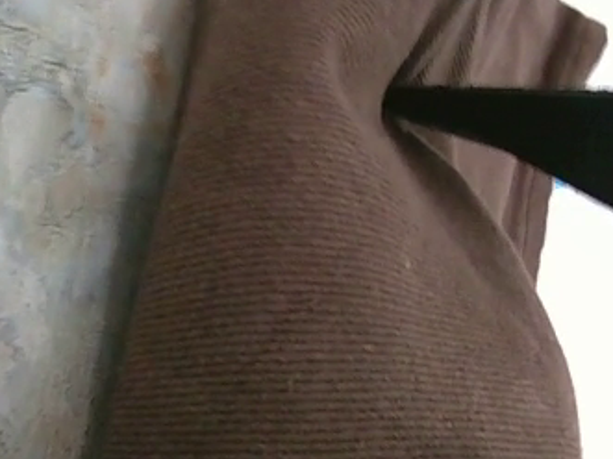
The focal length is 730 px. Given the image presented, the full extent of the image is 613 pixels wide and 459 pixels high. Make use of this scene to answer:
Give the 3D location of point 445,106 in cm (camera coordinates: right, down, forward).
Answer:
(2.6, -2.3, 14.3)

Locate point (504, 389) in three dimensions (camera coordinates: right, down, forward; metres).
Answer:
(0.030, 0.025, 0.113)

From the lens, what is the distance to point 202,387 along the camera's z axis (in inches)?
3.76

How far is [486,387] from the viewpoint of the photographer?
110mm

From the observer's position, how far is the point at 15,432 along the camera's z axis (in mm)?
95

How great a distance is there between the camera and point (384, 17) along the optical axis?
135 millimetres

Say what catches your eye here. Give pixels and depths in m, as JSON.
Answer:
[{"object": "rolled cloth", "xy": [337, 367], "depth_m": 0.097}]

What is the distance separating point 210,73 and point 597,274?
21.01 inches

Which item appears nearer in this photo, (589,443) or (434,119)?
(434,119)

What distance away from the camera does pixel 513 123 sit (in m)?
0.130

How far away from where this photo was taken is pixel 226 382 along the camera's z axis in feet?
0.312

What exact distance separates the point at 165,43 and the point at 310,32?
0.025 meters

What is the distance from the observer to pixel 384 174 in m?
0.118

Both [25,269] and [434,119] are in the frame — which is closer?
[25,269]

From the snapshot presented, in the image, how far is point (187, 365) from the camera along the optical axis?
0.097 m

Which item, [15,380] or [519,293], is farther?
[519,293]

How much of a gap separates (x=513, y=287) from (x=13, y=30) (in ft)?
0.308

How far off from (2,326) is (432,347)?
60mm
